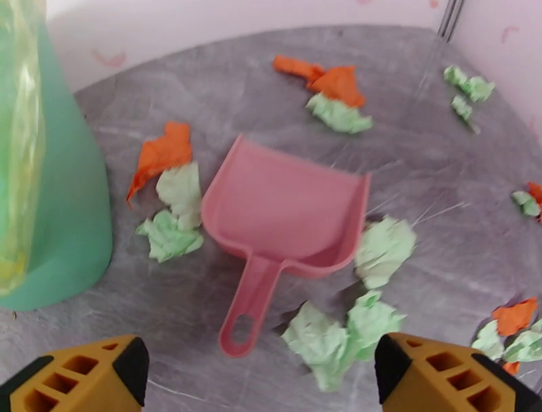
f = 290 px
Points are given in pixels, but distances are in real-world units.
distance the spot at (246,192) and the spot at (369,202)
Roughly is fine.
12 cm
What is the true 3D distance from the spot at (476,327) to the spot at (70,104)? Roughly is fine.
44 cm
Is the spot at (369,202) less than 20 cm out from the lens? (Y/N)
N
